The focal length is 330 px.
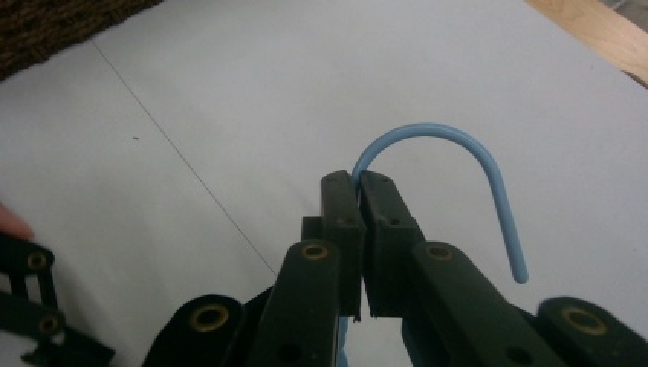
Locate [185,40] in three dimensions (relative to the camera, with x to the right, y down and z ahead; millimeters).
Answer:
(-95, -99, 228)

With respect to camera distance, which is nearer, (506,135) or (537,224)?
(537,224)

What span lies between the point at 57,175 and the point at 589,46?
41.6cm

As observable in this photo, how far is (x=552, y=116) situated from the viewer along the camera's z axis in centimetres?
23.5

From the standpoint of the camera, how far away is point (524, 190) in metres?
0.210

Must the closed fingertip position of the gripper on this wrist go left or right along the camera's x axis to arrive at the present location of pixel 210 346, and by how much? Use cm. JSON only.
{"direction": "left", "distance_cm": 2.7}

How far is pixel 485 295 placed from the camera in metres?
0.059

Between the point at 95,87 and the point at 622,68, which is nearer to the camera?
the point at 95,87

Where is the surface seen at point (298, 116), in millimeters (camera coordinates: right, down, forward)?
(-15, -43, 214)

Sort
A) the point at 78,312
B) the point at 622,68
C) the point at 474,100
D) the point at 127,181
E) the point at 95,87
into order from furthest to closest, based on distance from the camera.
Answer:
the point at 622,68 > the point at 474,100 > the point at 95,87 > the point at 127,181 > the point at 78,312

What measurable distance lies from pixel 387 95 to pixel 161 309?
7.34 inches

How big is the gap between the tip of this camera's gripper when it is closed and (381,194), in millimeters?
26

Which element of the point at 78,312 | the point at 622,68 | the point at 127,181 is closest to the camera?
the point at 78,312

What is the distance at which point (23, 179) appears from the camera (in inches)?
7.16

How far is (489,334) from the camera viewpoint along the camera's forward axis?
0.164 feet

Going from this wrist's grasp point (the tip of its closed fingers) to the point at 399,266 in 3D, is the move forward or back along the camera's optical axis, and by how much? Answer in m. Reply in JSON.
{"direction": "back", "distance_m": 0.037}

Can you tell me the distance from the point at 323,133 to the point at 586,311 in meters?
0.169

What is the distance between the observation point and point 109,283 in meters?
0.166

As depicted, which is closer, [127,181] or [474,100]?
[127,181]

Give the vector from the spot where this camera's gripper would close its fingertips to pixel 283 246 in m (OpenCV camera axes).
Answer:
(-0.030, 0.026, 0.070)

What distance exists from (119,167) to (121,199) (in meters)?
0.020

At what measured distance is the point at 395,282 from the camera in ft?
0.250

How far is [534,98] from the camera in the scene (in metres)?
0.239

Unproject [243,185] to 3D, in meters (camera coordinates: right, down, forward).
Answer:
(-0.046, 0.001, 0.193)

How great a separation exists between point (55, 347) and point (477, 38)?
1.022 feet

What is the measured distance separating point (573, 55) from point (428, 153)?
0.160 meters

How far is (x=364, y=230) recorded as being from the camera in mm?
76
